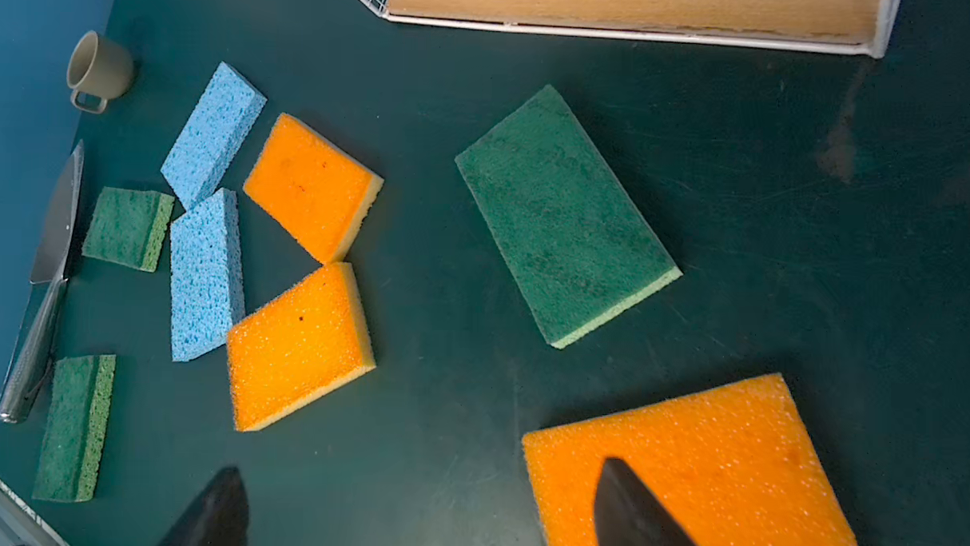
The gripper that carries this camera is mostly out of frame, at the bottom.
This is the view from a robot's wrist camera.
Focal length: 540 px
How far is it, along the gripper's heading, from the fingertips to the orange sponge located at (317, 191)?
29.3 centimetres
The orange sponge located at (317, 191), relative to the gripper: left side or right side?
left
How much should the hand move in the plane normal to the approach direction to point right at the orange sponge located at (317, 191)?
6.8 centimetres left, 8.7 centimetres down
